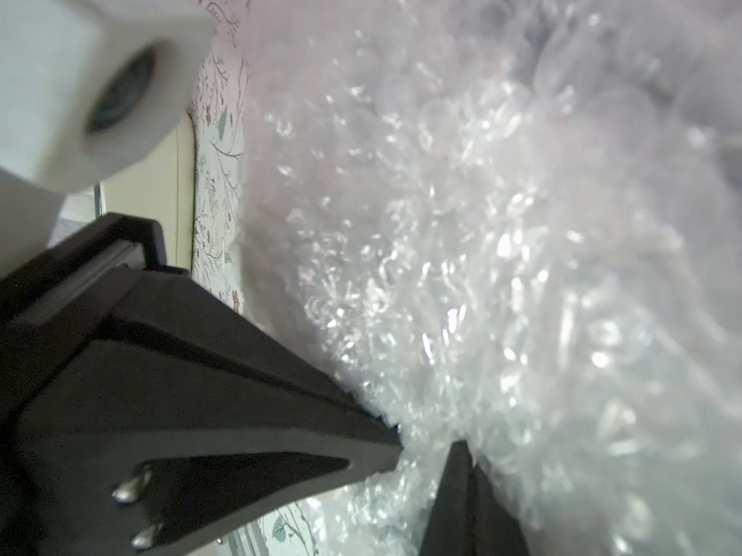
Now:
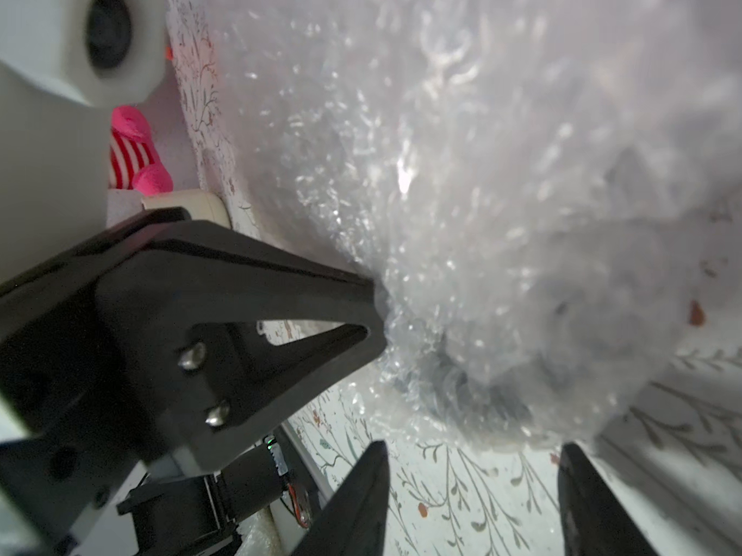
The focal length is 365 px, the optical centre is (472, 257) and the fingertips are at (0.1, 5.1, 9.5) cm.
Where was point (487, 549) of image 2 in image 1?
out of view
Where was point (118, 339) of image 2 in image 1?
[36, 476]
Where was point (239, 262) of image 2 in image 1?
[215, 366]
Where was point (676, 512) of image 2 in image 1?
out of view
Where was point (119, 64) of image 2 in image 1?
[121, 121]
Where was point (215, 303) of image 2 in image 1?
[179, 440]
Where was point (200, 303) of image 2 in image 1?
[159, 441]
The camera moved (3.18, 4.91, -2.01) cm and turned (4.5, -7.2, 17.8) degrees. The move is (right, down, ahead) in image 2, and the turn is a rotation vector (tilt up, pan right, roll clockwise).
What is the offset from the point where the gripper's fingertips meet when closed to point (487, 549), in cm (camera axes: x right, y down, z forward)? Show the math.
In image 1: out of view, so can't triangulate
Depth by eye ≈ 15.4 cm
Right of the camera ≈ 0.6 cm
Down from the camera ≈ 11.5 cm
Offset = (right, down, depth) - fingertips = (0.6, 11.5, 15.4) - (0.1, 5.1, 9.5) = (0.5, 6.4, 5.9) cm
Is that point where the fingertips would close? no
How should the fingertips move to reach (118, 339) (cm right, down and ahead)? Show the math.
In image 1: (36, 476)
Lens distortion: small
Without the rotation = (36, 476) rotated by (-4.5, 7.2, -17.8) degrees = (193, 599)
Parallax in y = 599 - 339 = 260 px
Pixels from centre = 599 - 257 = 342 px
Depth = (focal length × move down - pixels from centre × move ahead) / parallax = (365 × 4.91 - 342 × (-2.01)) / 260 = (1792.15 - (-687.42)) / 260 = 2479.57 / 260 = 9.5 cm
Right of the camera ≈ -9.3 cm
Down from the camera ≈ 2.0 cm
Offset = (right, down, depth) - fingertips = (-9.3, 2.0, 9.5) - (0.1, 5.1, 9.5) = (-9.4, -3.1, 0.0) cm
Is that point where the fingertips would close? no
